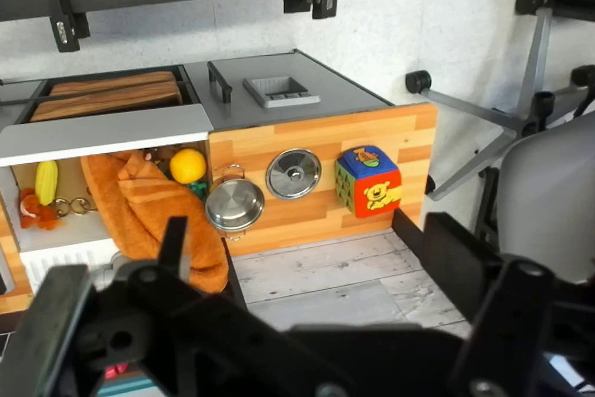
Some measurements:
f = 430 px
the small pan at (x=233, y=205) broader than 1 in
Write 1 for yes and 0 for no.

1

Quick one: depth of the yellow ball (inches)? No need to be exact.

~27 in

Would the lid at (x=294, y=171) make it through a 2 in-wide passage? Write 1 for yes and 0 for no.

0

